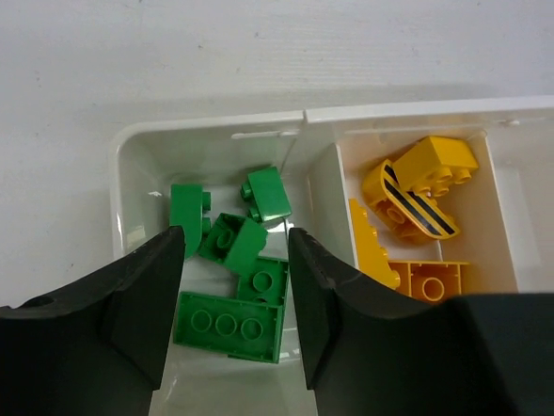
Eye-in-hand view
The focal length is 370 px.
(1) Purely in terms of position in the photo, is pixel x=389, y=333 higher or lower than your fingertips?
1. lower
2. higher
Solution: 1.
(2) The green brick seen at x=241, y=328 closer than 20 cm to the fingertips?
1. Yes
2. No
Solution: 1.
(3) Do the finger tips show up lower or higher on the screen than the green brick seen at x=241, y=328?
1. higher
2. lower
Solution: 1.
